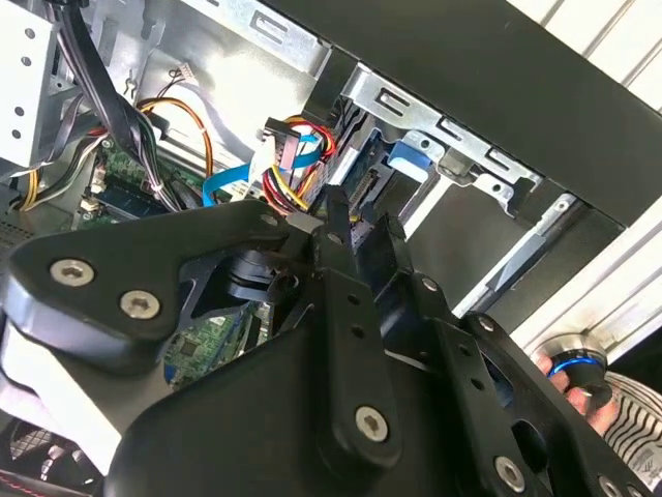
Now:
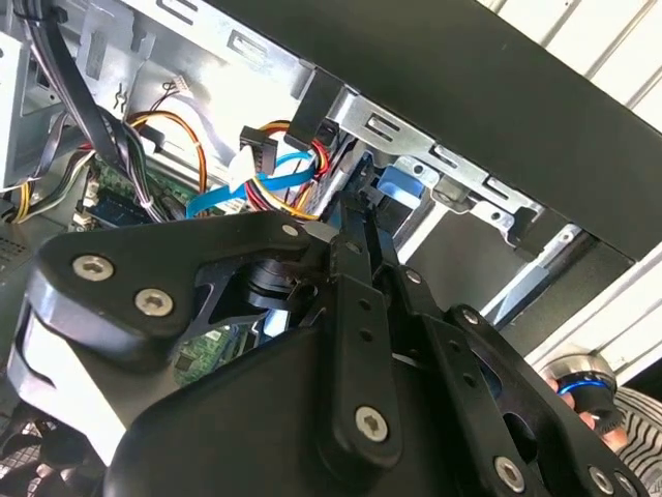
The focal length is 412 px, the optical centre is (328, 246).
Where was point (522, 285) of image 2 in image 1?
[521, 252]
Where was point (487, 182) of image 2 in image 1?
[489, 154]
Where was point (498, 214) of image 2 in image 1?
[498, 186]
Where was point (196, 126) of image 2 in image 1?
[201, 113]
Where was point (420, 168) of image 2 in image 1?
[427, 142]
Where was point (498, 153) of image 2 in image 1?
[500, 126]
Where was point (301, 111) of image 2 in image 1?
[318, 88]
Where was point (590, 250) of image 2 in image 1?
[583, 217]
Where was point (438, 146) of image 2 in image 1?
[444, 120]
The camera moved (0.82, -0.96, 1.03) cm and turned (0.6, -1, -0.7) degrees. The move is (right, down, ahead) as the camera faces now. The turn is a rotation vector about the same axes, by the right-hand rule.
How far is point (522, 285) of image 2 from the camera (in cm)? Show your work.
Match in image 1: (521, 252)
Lens distortion: small
Without the rotation = (521, 252) rotated by (-0.6, 1, 0.7) degrees = (530, 259)
Parallax in y = 259 - 285 = -26 px
Pixels from centre = 259 - 246 = 13 px
Depth = (focal length × move down - pixels from centre × move ahead) / parallax = (412 × (-0.96) - 13 × 1.03) / (-26) = (-395.52 - 13.39) / (-26) = -408.91 / (-26) = 15.7 cm
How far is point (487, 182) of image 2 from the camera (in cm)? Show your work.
Match in image 1: (489, 154)
Lens distortion: small
Without the rotation = (489, 154) rotated by (-0.6, 1, 0.7) degrees = (498, 160)
Parallax in y = 160 - 182 = -22 px
Pixels from centre = 160 - 246 = -86 px
Depth = (focal length × move down - pixels from centre × move ahead) / parallax = (412 × (-0.96) - (-86) × 1.03) / (-22) = (-395.52 - (-88.58)) / (-22) = -306.94 / (-22) = 14.0 cm
